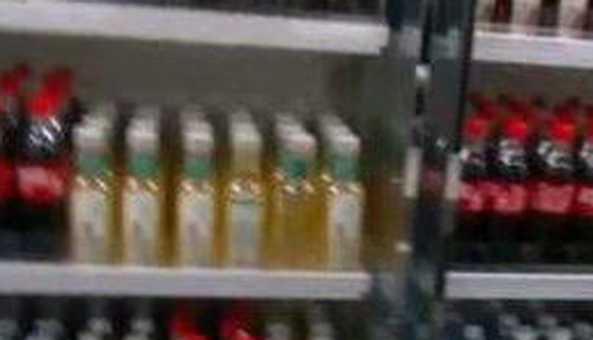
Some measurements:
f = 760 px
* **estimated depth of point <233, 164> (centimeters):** 108.5
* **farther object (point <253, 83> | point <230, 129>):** point <253, 83>
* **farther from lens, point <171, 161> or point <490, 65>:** point <490, 65>
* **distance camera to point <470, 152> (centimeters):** 113.4
